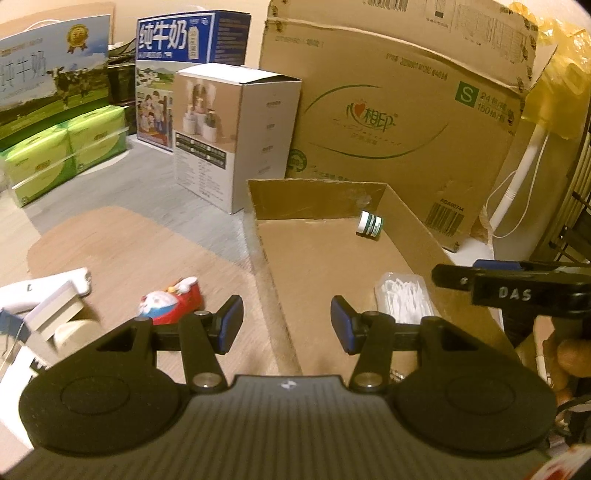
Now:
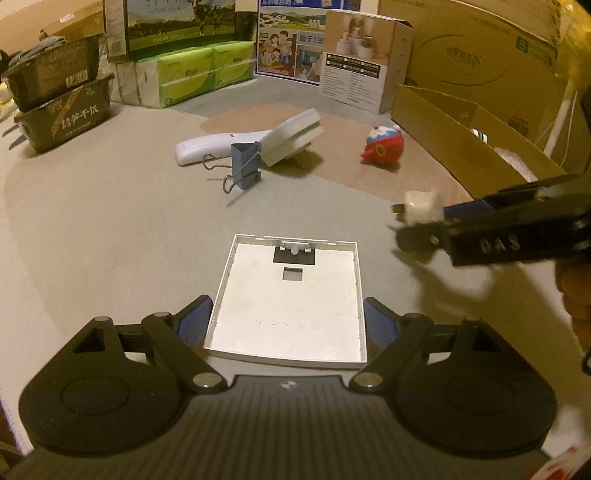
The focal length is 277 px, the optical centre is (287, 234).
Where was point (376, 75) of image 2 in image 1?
[222, 164]
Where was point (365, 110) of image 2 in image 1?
[217, 207]
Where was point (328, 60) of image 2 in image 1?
[177, 140]
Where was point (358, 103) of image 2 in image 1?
[210, 198]
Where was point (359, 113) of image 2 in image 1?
[201, 218]
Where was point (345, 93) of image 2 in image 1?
[196, 184]
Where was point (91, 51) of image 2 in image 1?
out of view
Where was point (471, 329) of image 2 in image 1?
on the gripper
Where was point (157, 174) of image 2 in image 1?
out of view
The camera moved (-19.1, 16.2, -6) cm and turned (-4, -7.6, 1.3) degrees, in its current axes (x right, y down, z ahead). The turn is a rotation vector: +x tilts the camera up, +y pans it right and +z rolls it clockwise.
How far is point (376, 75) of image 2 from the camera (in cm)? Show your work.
Match in image 1: (222, 164)
Lens distortion: too large to triangulate
Depth: about 40.0 cm
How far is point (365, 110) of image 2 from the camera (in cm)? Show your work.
Match in image 1: (217, 207)
Lens distortion: too large to triangulate
Depth: about 45.1 cm
